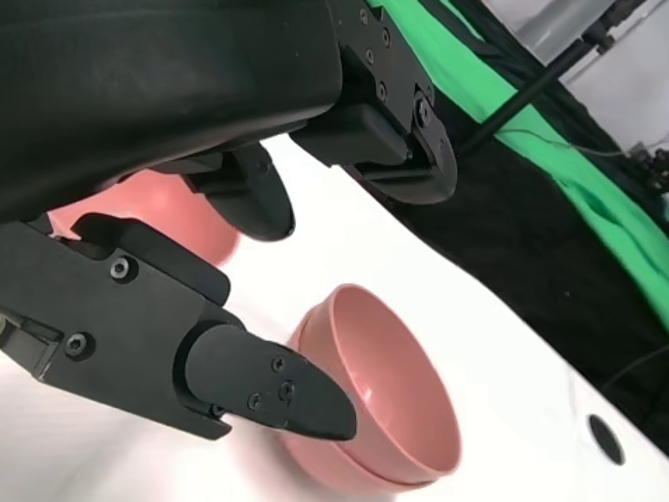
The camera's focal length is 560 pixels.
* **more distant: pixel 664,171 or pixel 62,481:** pixel 664,171
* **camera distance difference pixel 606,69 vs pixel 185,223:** 1224 mm
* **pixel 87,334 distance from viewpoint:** 88 mm
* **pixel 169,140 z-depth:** 71 mm
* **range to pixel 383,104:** 115 mm
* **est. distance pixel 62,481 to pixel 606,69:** 1723 mm
